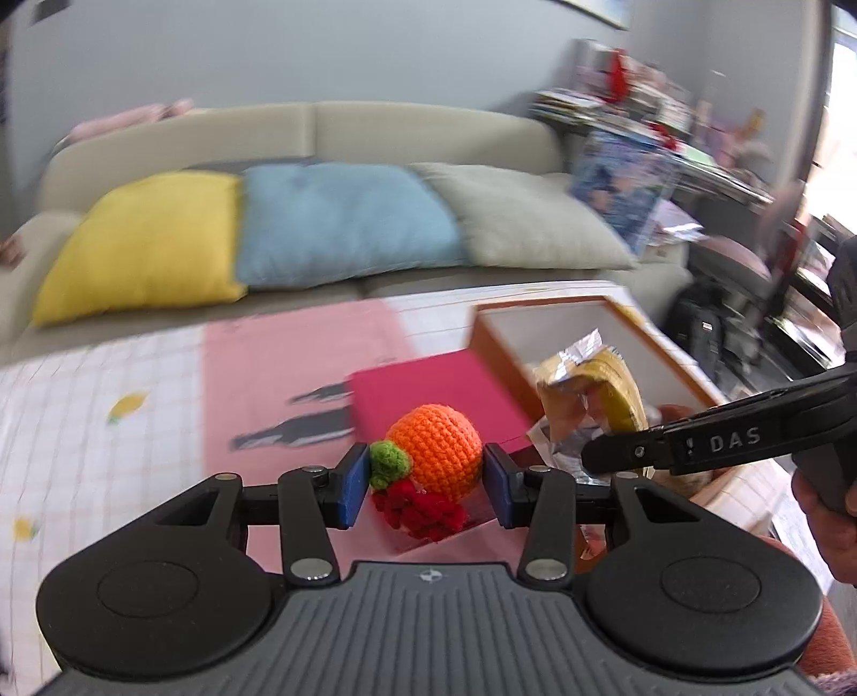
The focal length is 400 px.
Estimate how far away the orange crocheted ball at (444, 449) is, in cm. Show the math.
Actual span ≈ 2.8 cm
Opposite edges: (411, 471), (475, 429)
Apparent span = √((475 − 411)² + (471 − 429)²) = 77 px
Distance from the camera = focal length × actual span / apparent span = 400 × 2.8 / 77 = 14.5 cm
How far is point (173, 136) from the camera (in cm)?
89.7
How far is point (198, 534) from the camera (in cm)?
6.2
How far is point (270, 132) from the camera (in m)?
1.015
